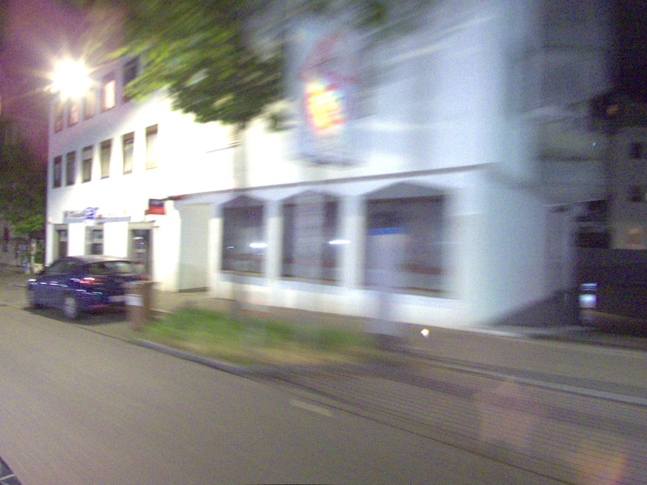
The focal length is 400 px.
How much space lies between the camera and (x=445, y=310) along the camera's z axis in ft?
25.5

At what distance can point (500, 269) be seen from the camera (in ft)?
28.2

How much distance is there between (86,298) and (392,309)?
665cm

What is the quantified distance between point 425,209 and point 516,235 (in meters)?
2.93

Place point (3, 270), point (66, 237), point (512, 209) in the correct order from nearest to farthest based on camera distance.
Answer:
point (512, 209)
point (66, 237)
point (3, 270)

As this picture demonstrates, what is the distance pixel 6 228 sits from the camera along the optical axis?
84.3 ft

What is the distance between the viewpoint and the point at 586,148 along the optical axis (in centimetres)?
914

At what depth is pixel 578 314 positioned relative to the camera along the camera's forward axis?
19.2 m

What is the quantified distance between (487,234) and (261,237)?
5.91m

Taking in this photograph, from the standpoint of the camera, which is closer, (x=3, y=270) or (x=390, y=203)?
(x=390, y=203)

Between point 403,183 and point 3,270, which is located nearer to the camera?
point 403,183

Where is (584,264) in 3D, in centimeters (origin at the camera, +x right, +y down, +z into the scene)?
(1262, 101, 2058)

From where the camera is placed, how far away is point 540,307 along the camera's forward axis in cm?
1196

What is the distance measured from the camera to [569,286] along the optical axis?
1632 cm

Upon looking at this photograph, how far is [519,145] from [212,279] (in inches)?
412

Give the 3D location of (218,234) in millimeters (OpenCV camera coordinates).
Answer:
(-3137, -225, 11833)

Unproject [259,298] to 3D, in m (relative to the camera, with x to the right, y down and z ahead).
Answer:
(-1.73, 1.47, 10.79)

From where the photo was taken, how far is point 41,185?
22000 mm

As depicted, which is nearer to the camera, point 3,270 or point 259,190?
point 259,190

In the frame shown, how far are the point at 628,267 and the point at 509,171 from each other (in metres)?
18.4

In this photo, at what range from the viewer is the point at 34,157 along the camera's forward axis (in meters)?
22.1

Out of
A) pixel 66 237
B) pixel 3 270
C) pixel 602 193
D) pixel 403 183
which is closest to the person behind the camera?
pixel 403 183

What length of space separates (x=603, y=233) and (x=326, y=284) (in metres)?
22.4
